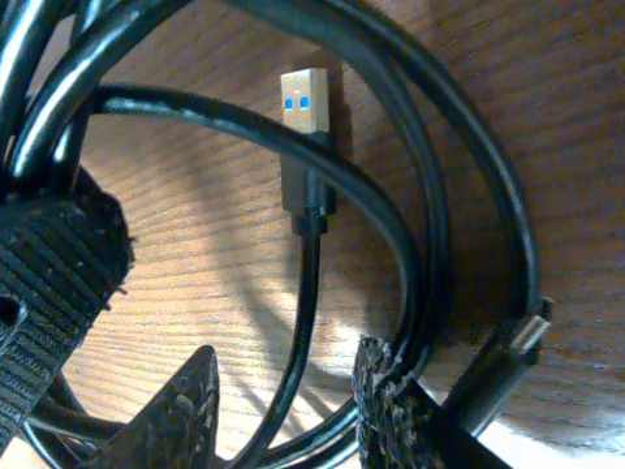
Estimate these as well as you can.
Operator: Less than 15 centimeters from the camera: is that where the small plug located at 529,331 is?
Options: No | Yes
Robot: Yes
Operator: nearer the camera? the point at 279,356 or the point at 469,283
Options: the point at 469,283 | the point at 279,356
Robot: the point at 469,283
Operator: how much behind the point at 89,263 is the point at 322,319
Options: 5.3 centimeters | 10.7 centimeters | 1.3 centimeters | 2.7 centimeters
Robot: 5.3 centimeters
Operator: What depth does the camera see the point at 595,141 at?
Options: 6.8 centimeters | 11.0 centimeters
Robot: 6.8 centimeters
